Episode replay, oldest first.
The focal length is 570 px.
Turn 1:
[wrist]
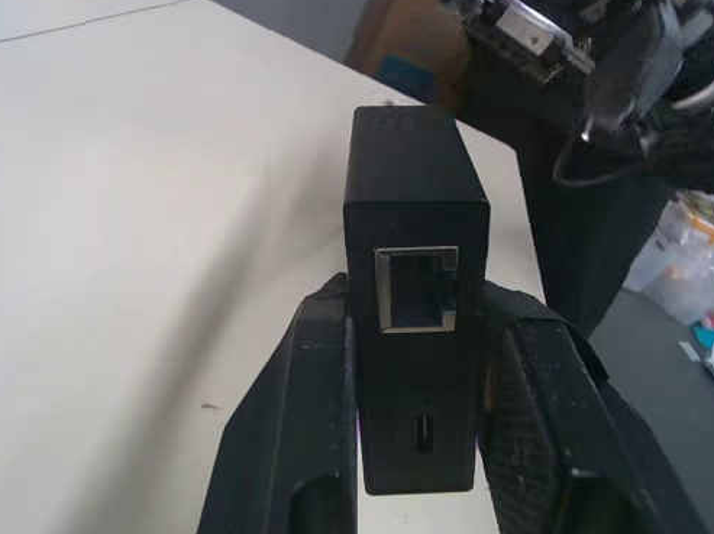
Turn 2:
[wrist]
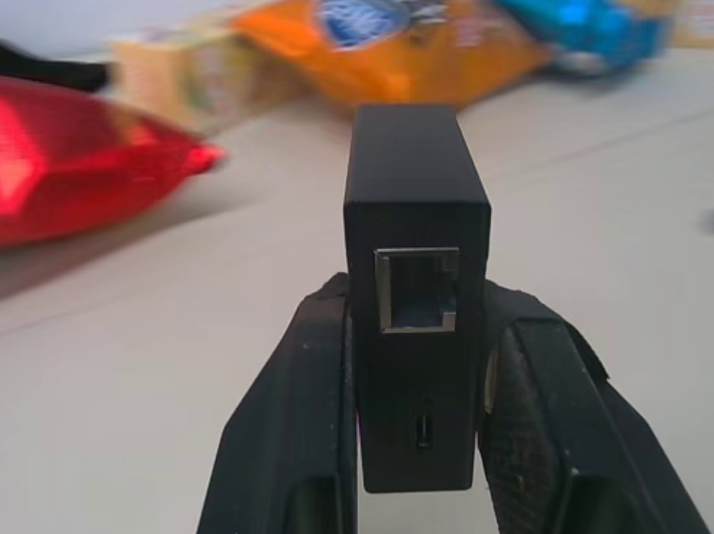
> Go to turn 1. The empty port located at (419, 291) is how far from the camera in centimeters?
8.1
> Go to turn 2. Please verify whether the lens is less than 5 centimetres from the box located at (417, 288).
no
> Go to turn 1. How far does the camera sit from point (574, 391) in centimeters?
6.5
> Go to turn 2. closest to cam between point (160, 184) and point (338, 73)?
point (160, 184)
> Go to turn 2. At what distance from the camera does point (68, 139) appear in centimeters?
23.7
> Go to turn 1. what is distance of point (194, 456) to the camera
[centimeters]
19.0
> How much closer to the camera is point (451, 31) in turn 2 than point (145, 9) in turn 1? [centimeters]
17.1
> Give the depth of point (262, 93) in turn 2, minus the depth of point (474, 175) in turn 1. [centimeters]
31.1
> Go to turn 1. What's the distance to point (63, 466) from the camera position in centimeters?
16.9
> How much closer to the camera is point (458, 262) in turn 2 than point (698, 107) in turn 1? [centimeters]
24.5
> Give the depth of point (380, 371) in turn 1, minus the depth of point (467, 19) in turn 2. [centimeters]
-28.8
